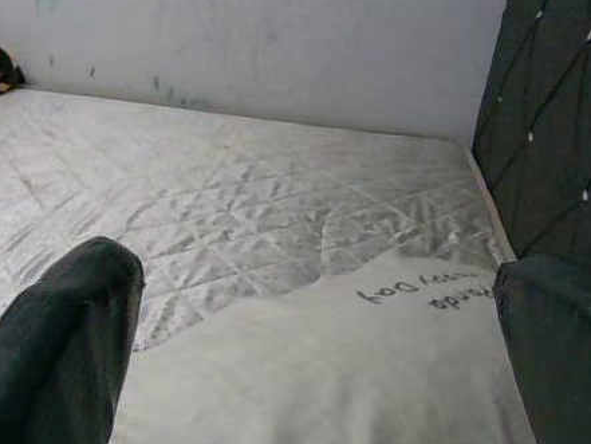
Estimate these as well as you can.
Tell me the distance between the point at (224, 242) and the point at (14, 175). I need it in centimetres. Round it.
About 46 centimetres, straight-line.
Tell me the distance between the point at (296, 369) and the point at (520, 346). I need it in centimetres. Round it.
About 31 centimetres, straight-line.
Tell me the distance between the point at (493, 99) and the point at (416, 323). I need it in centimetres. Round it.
About 88 centimetres, straight-line.
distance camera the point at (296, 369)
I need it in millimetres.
It's roughly 394 millimetres from the lens.
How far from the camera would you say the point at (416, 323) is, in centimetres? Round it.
It's about 46 centimetres away.
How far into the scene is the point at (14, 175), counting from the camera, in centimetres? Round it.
Roughly 102 centimetres from the viewpoint.
